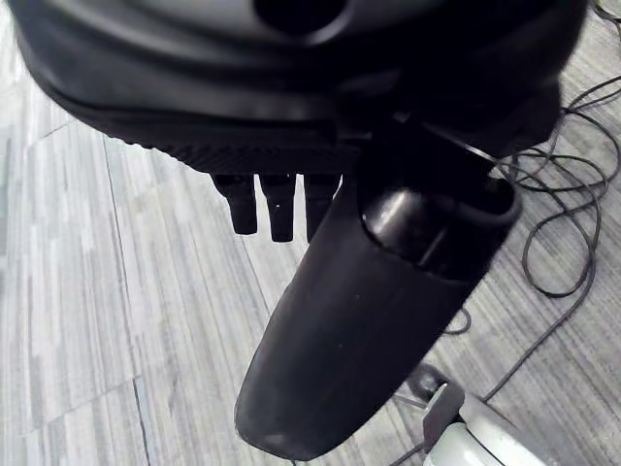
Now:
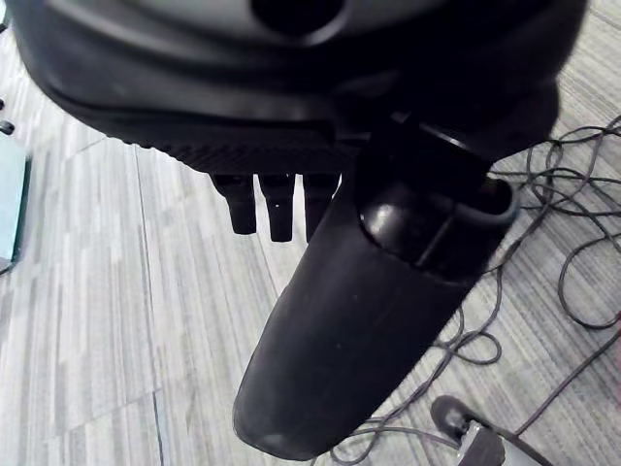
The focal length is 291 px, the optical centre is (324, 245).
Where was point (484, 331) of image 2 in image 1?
hidden
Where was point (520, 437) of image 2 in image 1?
[490, 401]
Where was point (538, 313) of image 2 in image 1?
[504, 284]
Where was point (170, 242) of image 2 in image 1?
[144, 229]
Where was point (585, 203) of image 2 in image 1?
[547, 180]
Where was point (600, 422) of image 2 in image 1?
[561, 383]
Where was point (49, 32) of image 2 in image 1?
on the gripper
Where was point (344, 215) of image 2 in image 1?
on the gripper
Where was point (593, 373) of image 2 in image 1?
[555, 338]
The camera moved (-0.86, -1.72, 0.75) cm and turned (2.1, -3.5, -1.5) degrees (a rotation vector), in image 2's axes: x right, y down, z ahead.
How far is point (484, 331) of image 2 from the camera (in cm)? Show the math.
Same point in image 1: hidden, so can't triangulate
Depth ≈ 51.4 cm
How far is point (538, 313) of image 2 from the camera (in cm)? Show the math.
Same point in image 1: (504, 284)
Lens distortion: small
With the camera's turn undone = (504, 284) rotated by (-2.1, 3.5, 1.5) degrees = (529, 302)
Disparity in y = 302 − 313 = -11 px
Pixels from centre = 302 − 245 = 57 px
Depth = (focal length × move down − pixels from centre × move ahead) / disparity = (291 × (-1.72) − 57 × 0.75) / (-11) = (-500.52 − 42.75) / (-11) = -543.27 / (-11) = 49.4 cm
